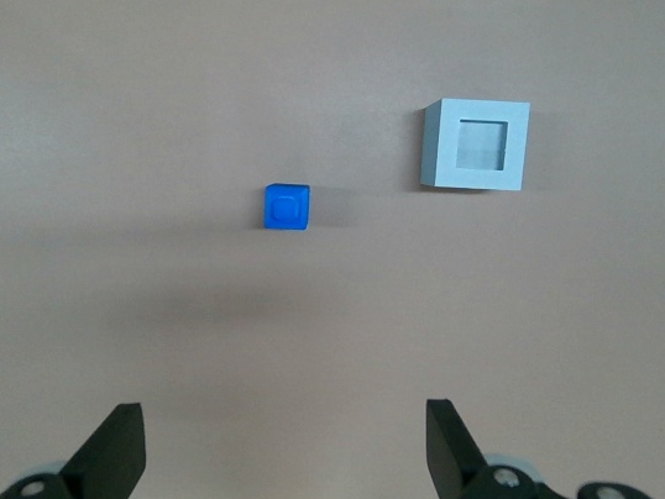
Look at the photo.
**How far is the spot at [80, 98] located from the spot at [121, 84] in mm?**
about 52 mm

**What's the range from the camera to the spot at [80, 98] in mm?**
about 550 mm

**how far away is the spot at [289, 79] from the camera in this shot
Give it in mm.**
about 551 mm

